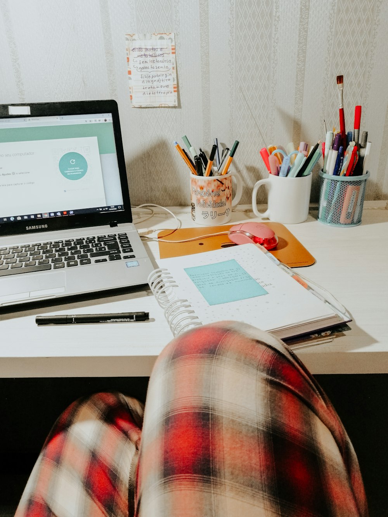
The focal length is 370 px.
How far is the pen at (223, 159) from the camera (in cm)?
88.6
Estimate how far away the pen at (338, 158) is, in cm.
81.1
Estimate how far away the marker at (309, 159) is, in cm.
83.6
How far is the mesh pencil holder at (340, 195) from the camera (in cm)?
83.0
